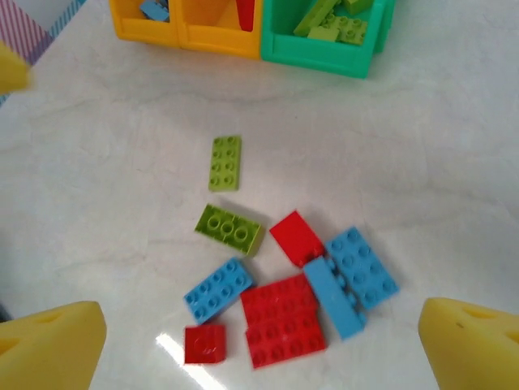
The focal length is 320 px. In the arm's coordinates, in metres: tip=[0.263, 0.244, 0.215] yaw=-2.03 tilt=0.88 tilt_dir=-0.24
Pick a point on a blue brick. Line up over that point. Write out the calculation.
Blue brick: pixel (208, 300)
Where the gripper would land: (321, 324)
Offset right in the picture ≈ -0.100 m
Offset up in the picture ≈ 0.022 m
Picture right, in the arm's axes = (cos(yaw), sin(yaw)) = (cos(-2.03), sin(-2.03)) = (-0.443, -0.896)
Picture up, in the arm's axes = (-sin(yaw), cos(yaw)) = (0.896, -0.443)
Move = offset right × picture right + offset up × picture up = -0.100 × (-0.443, -0.896) + 0.022 × (0.896, -0.443) = (0.064, 0.080) m
Target = tip + move = (0.263, 0.244) + (0.064, 0.080) = (0.327, 0.324) m
Distance to move = √(0.064² + 0.080²) = 0.102 m
Lined up before the move (within 0.02 m)? 0.102 ≥ 0.02, so no
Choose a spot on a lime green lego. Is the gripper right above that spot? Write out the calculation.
Lime green lego: pixel (228, 227)
Where the gripper would land: (321, 324)
Offset right in the picture ≈ -0.084 m
Offset up in the picture ≈ 0.091 m
Picture right, in the arm's axes = (cos(yaw), sin(yaw)) = (cos(-2.03), sin(-2.03)) = (-0.443, -0.896)
Picture up, in the arm's axes = (-sin(yaw), cos(yaw)) = (0.896, -0.443)
Move = offset right × picture right + offset up × picture up = -0.084 × (-0.443, -0.896) + 0.091 × (0.896, -0.443) = (0.119, 0.035) m
Target = tip + move = (0.263, 0.244) + (0.119, 0.035) = (0.382, 0.279) m
Distance to move = √(0.119² + 0.035²) = 0.124 m
Lined up (within 0.02 m)? 0.124 ≥ 0.02, so no
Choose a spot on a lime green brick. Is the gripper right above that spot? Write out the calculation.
Lime green brick: pixel (318, 32)
Where the gripper would land: (321, 324)
Offset right in the picture ≈ 0.025 m
Offset up in the picture ≈ 0.289 m
Picture right, in the arm's axes = (cos(yaw), sin(yaw)) = (cos(-2.03), sin(-2.03)) = (-0.443, -0.896)
Picture up, in the arm's axes = (-sin(yaw), cos(yaw)) = (0.896, -0.443)
Move = offset right × picture right + offset up × picture up = 0.025 × (-0.443, -0.896) + 0.289 × (0.896, -0.443) = (0.248, -0.150) m
Target = tip + move = (0.263, 0.244) + (0.248, -0.150) = (0.511, 0.094) m
Distance to move = √(0.248² + (-0.150)²) = 0.290 m
Lined up (within 0.02 m)? 0.290 ≥ 0.02, so no
